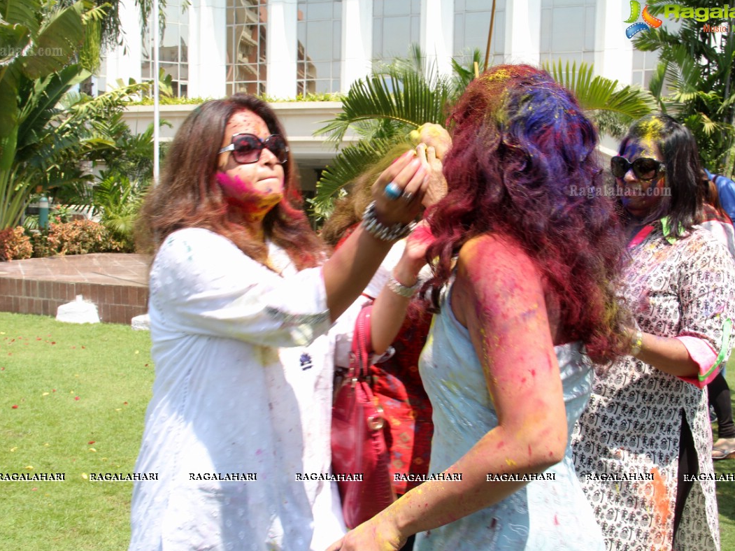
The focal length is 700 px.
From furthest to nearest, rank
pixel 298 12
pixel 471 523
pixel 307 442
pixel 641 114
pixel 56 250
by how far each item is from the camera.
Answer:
pixel 298 12, pixel 56 250, pixel 641 114, pixel 307 442, pixel 471 523

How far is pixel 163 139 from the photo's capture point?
22.0 metres

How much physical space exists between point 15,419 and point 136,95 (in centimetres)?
1940

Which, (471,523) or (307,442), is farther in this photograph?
(307,442)

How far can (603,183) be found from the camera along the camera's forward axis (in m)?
1.46

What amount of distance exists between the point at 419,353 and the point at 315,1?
24.0 meters

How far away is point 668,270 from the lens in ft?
7.28

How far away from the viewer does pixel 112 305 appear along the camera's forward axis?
9.34m

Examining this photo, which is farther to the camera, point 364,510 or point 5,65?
point 5,65

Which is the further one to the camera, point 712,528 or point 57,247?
point 57,247

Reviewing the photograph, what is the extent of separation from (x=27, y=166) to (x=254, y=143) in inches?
610

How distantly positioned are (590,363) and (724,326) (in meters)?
0.98

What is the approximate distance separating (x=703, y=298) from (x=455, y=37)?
21.8 meters

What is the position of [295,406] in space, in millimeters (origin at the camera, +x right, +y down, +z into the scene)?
(-179, 326, 1743)

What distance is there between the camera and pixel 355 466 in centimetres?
184

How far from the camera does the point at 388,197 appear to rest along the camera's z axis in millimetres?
1384

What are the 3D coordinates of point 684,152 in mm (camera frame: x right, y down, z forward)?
(1072, -418, 2360)

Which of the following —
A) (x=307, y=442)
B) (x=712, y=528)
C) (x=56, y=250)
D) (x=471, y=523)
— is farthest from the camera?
(x=56, y=250)

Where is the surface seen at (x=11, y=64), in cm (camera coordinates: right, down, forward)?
(-644, -381, 1269)

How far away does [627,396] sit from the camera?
7.26ft

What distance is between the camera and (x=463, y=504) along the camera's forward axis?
126cm

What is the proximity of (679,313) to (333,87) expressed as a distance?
2263 cm

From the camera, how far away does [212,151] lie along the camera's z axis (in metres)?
1.76
